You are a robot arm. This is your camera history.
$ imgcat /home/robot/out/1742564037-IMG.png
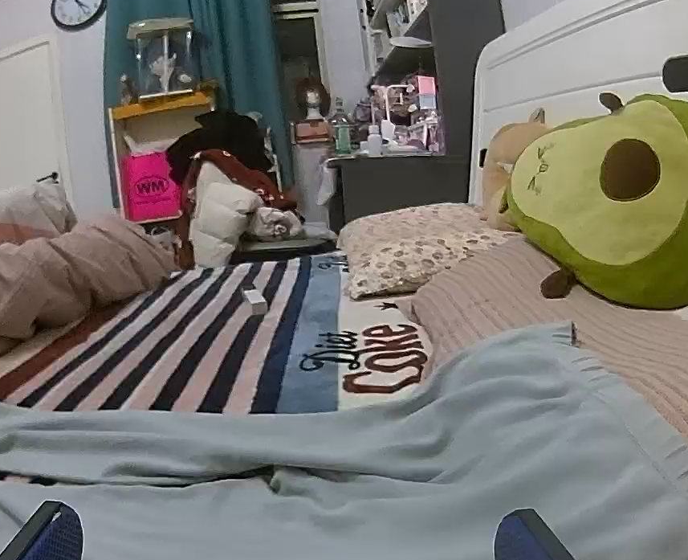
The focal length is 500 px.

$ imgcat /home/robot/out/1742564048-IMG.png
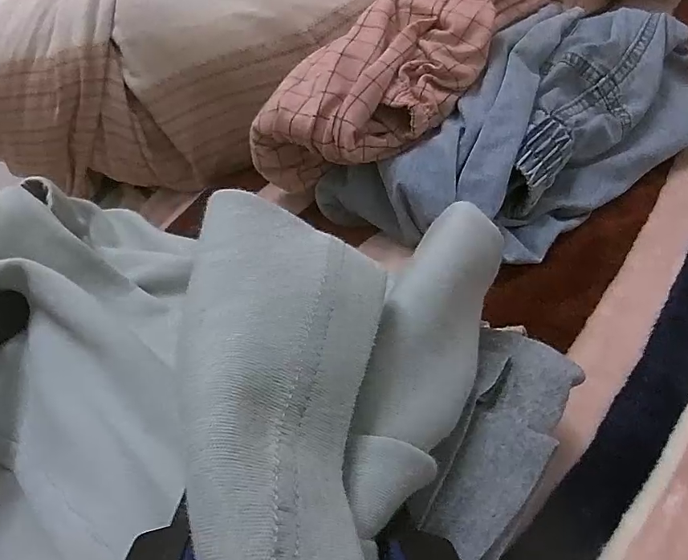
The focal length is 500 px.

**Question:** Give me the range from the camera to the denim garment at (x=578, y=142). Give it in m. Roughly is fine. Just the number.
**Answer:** 0.3

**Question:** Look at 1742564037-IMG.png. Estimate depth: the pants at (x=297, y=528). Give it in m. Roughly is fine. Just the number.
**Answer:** 0.3

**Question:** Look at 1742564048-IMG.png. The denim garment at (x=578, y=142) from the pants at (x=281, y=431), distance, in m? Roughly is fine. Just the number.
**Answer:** 0.3

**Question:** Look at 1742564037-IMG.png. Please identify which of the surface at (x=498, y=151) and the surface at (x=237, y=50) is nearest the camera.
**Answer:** surface at (x=498, y=151)

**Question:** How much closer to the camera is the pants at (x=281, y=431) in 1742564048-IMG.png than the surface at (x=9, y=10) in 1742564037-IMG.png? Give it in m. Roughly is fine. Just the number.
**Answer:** 2.5

